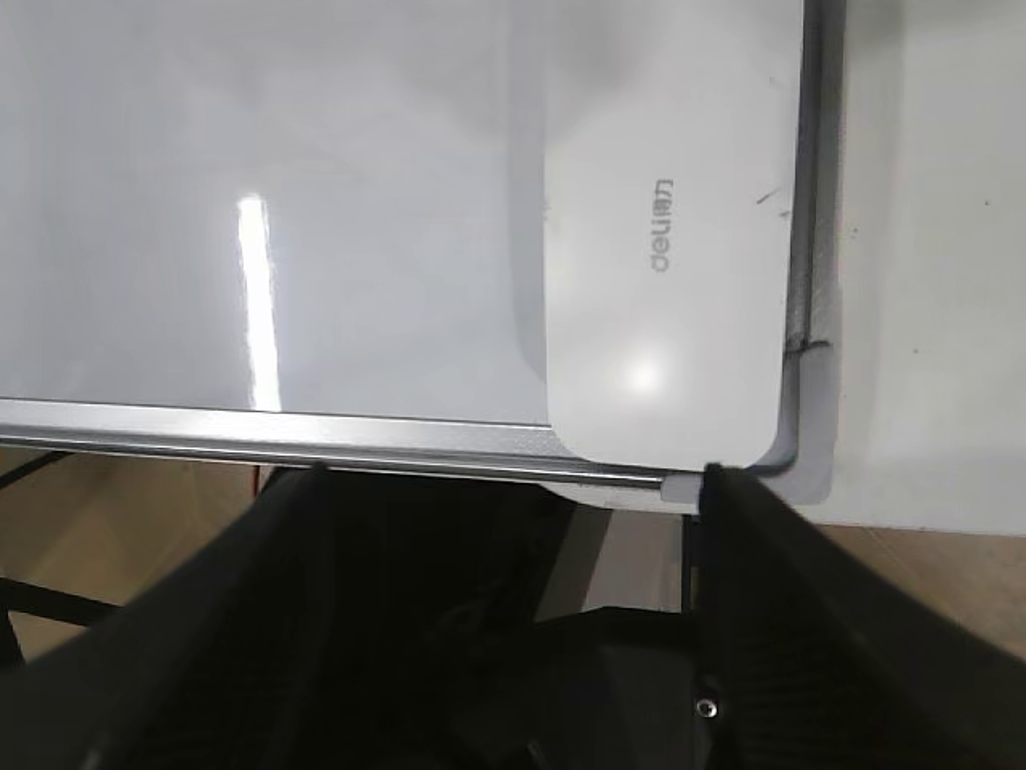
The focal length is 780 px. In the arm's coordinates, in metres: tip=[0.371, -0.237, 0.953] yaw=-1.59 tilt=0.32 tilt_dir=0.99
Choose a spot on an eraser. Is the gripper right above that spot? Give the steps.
Eraser: at (674, 289)
Going straight down, the gripper lands at: (597, 364)
Offset right in the picture: about 0.020 m
Offset up in the picture: about 0.021 m
Picture right, in the arm's axes = (cos(yaw), sin(yaw)) = (cos(-1.59), sin(-1.59)) = (-0.019, -1.000)
Picture up, in the arm's axes = (-sin(yaw), cos(yaw)) = (1.000, -0.019)
Move = offset right * picture right + offset up * picture up = 0.020 * (-0.019, -1.000) + 0.021 * (1.000, -0.019) = (0.021, -0.020) m
New position = tip + move = (0.371, -0.237) + (0.021, -0.020) = (0.392, -0.257) m
Distance to move = sqrt(0.021^2 + (-0.020)^2) = 0.029 m
Lined up (within 0.02 m)? 0.029 >= 0.02, so no
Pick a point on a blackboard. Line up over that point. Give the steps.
Blackboard: at (321, 209)
Going straight down, the gripper lands at: (597, 364)
Offset right in the picture: about -0.095 m
Offset up in the picture: about 0.036 m
Picture right, in the arm's axes = (cos(yaw), sin(yaw)) = (cos(-1.59), sin(-1.59)) = (-0.019, -1.000)
Picture up, in the arm's axes = (-sin(yaw), cos(yaw)) = (1.000, -0.019)
Move = offset right * picture right + offset up * picture up = -0.095 * (-0.019, -1.000) + 0.036 * (1.000, -0.019) = (0.038, 0.094) m
New position = tip + move = (0.371, -0.237) + (0.038, 0.094) = (0.409, -0.143) m
Distance to move = sqrt(0.038^2 + 0.094^2) = 0.101 m
Lined up before moving (within 0.02 m)? 0.101 >= 0.02, so no
